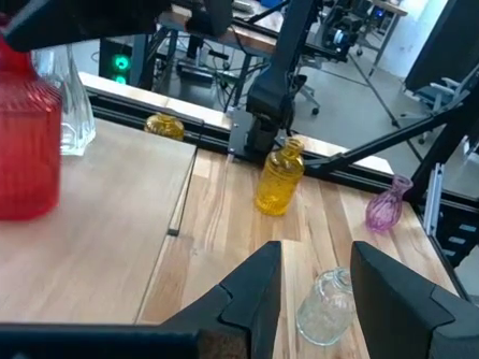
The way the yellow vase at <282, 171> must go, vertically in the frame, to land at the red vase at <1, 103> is up.
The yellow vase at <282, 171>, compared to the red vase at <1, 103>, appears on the right side in the image.
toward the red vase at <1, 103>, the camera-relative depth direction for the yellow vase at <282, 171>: closer
